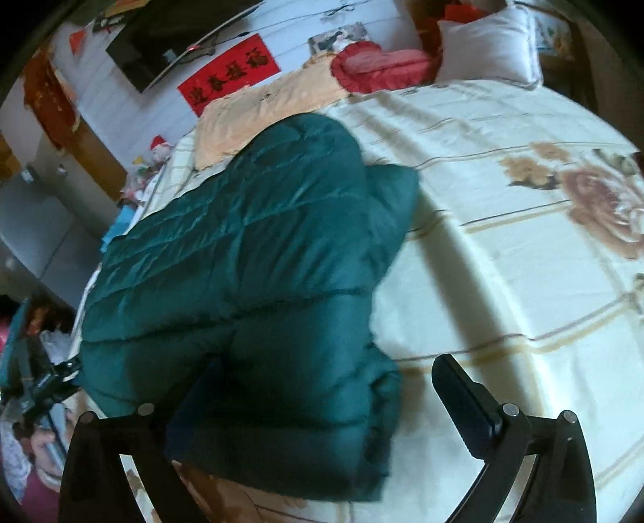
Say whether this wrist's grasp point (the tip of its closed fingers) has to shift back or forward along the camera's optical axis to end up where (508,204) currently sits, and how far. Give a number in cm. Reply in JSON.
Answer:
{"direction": "forward", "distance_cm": 2.0}

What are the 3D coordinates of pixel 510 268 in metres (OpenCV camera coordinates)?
(0.117, -0.010, 0.125)

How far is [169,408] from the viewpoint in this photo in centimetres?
6.3

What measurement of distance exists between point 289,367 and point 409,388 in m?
0.067

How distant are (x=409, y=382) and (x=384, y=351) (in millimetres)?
24

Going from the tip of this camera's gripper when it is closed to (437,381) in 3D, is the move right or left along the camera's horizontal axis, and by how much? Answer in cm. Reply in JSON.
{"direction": "right", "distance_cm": 5.0}

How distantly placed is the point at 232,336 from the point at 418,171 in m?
0.213

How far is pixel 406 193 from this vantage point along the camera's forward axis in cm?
15.1

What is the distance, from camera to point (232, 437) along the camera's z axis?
89 millimetres

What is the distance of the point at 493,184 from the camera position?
0.544ft

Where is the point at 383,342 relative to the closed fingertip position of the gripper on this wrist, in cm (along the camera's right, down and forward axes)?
(3.3, -0.4, 0.8)

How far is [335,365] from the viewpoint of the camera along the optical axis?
89 millimetres

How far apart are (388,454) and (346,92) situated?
35.03 inches

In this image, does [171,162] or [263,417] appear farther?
[171,162]

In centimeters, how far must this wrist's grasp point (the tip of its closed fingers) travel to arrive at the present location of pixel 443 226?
11.3

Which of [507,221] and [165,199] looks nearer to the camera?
[507,221]

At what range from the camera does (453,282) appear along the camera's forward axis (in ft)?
0.441

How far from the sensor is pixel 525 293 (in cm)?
11.2

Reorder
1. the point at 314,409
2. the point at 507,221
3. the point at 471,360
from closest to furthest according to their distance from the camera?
the point at 314,409
the point at 471,360
the point at 507,221

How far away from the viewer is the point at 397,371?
0.121 meters

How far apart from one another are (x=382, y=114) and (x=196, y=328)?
408mm

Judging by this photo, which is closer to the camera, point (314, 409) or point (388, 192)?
point (314, 409)

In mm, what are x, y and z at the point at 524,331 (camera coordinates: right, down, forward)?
(105, 24, 98)

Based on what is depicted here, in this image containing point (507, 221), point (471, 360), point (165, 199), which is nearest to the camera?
point (471, 360)

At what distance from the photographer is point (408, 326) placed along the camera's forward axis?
136 millimetres

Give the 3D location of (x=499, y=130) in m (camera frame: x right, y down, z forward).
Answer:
(0.214, -0.190, 0.202)

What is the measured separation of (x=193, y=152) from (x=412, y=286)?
3.613ft
